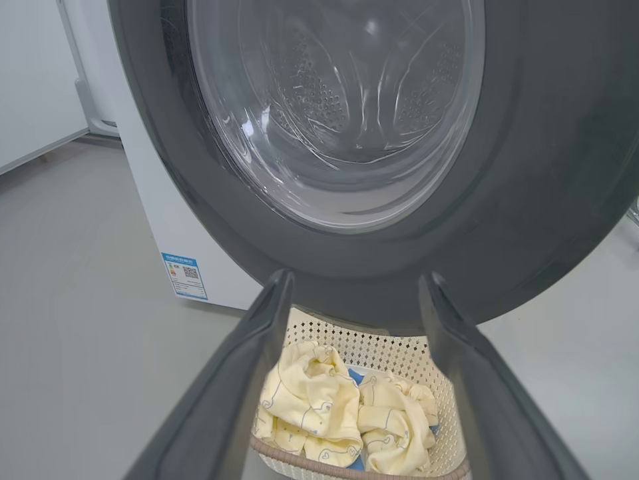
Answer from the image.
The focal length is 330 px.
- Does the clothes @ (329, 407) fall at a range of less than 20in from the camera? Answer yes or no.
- yes
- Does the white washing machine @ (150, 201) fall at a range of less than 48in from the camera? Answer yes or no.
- yes
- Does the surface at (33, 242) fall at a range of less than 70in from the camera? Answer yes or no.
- yes
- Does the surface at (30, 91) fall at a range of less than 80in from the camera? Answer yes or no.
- yes
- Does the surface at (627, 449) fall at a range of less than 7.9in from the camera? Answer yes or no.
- no
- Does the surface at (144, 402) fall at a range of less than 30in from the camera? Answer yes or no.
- yes
